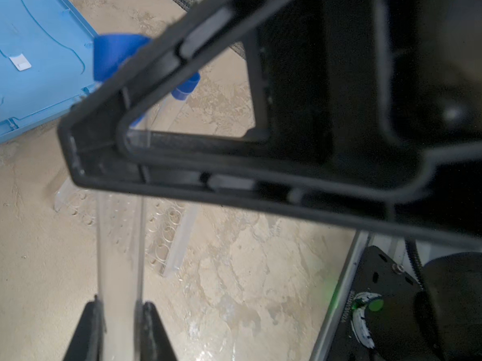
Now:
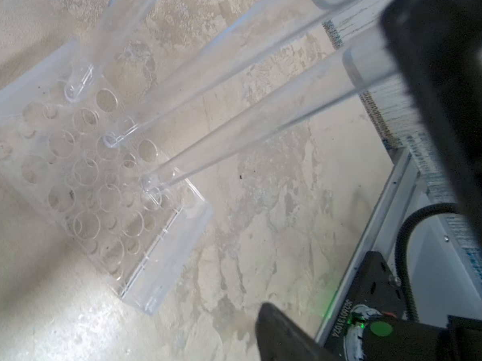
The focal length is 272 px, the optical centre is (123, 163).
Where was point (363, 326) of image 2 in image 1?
[364, 307]
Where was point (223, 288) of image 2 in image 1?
[223, 288]
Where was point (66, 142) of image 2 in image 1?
[94, 206]
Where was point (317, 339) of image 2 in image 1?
[326, 327]
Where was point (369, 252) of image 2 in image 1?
[366, 248]
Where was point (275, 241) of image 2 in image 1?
[263, 249]
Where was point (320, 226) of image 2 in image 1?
[306, 232]
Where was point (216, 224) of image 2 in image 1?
[208, 242]
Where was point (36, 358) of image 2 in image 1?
hidden
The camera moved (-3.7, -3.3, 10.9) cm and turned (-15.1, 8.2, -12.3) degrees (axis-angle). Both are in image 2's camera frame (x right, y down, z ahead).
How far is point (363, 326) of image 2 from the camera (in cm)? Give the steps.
Same point in image 1: (364, 307)
Lens distortion: small, but non-square pixels can throw off triangulation
Depth by eye ~ 24.5 cm
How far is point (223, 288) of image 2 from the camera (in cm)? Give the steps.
Same point in image 1: (223, 288)
Lens distortion: small, but non-square pixels can throw off triangulation
Depth by eye ~ 21.3 cm
